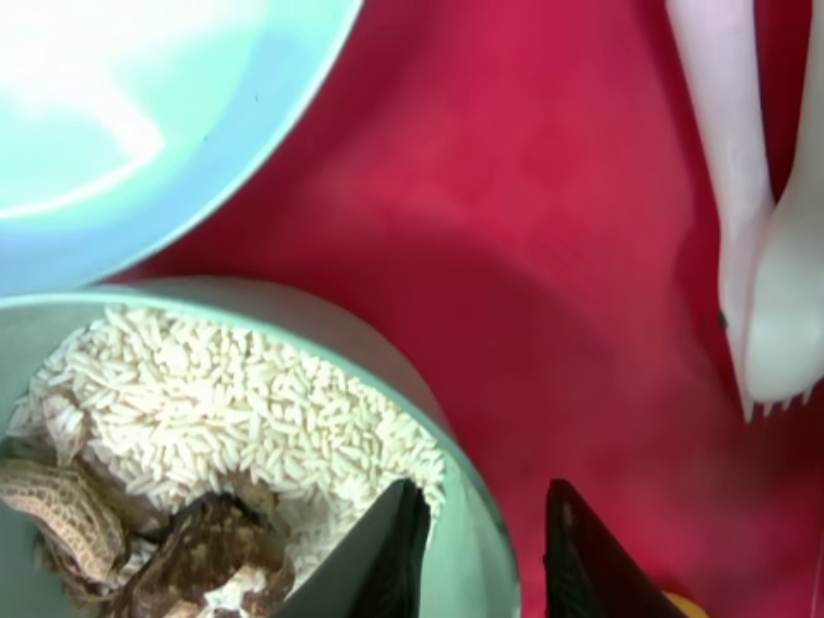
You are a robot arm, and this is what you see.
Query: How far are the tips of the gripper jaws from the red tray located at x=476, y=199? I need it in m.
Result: That's about 0.061 m.
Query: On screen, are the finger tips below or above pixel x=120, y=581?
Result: In the 2D image, the finger tips are above pixel x=120, y=581.
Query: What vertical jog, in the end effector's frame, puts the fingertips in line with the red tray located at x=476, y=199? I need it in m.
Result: You'd move 0.042 m up.
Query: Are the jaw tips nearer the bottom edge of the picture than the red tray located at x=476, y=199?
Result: Yes.
